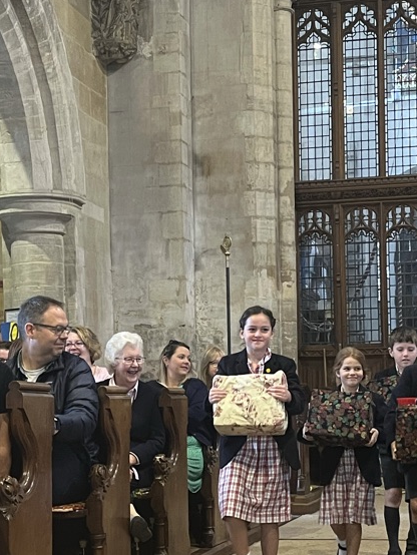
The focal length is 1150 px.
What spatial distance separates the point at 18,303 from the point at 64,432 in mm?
6965

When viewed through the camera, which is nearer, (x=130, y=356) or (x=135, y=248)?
(x=130, y=356)

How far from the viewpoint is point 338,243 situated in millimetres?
13595

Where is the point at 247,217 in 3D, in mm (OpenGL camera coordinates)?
(438, 672, -13128)

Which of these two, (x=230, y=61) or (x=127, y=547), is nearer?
(x=127, y=547)

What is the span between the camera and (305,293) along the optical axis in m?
13.7

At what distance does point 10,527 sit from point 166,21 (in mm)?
9707

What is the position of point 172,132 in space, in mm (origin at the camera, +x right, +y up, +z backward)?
(-395, 1609, -13026)

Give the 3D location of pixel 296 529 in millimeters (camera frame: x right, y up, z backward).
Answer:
(643, -1847, -8331)

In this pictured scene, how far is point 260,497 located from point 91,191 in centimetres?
750

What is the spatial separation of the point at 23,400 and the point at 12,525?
1.56 feet

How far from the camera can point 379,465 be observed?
20.3 feet

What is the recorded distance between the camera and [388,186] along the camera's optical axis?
13.5 meters

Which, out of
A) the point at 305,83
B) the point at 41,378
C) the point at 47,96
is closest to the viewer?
the point at 41,378

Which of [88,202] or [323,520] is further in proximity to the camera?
[88,202]

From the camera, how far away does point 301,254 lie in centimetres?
1371

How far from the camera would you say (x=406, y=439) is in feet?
18.5

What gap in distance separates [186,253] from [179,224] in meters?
0.34

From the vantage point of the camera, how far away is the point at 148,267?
12.9 m

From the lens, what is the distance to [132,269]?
42.5 ft

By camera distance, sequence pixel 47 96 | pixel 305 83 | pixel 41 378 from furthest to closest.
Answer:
pixel 305 83, pixel 47 96, pixel 41 378

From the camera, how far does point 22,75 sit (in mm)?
11405

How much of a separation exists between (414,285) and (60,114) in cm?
448
